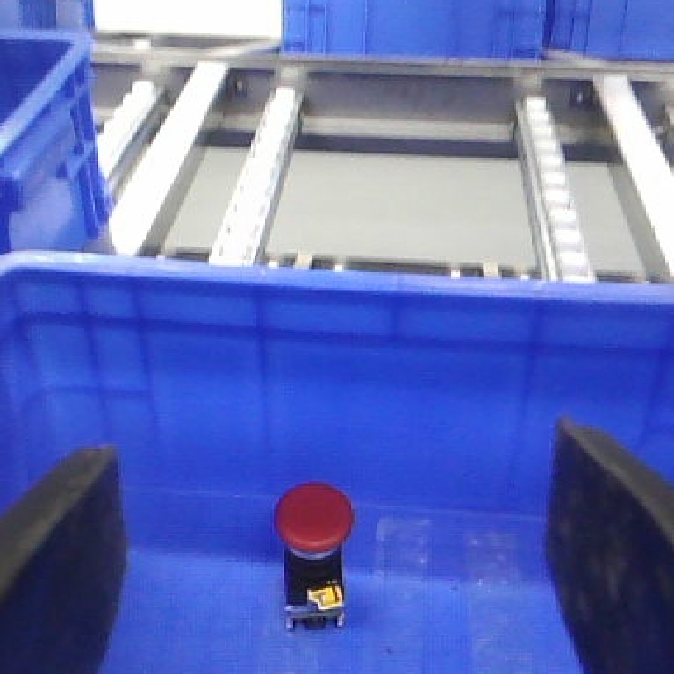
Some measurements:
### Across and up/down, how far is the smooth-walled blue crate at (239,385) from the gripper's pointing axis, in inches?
Move the gripper 1.8 in to the left and 5.9 in down.

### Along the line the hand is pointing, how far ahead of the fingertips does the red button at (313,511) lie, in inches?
9.7 in or so.

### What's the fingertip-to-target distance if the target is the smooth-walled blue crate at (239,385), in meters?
roughly 0.349 m

